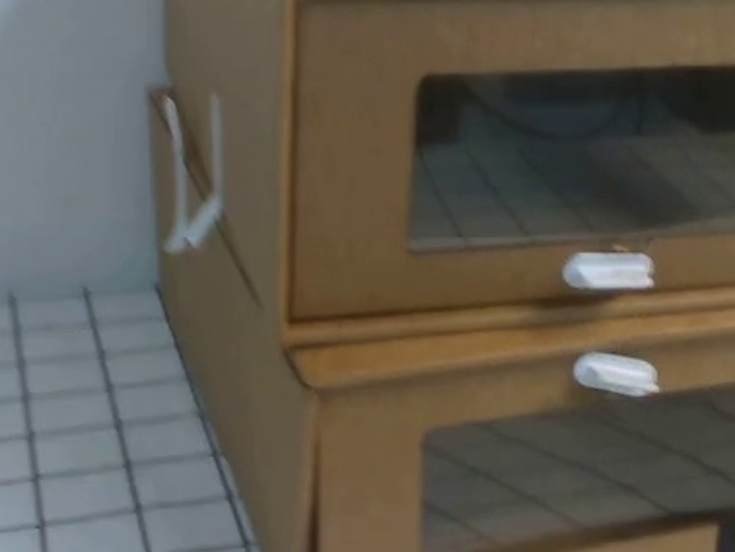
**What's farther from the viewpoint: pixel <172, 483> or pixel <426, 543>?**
Pixel <172, 483>.

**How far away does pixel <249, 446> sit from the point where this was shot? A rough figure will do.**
55 centimetres.

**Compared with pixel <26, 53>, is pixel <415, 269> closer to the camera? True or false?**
True.

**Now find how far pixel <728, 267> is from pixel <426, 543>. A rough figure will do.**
17 centimetres.

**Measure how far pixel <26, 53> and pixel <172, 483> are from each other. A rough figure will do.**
27 centimetres.

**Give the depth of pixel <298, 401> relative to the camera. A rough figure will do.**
45 centimetres.

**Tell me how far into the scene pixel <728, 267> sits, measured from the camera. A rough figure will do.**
50 centimetres.

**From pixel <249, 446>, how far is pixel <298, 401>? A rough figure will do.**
11 centimetres.

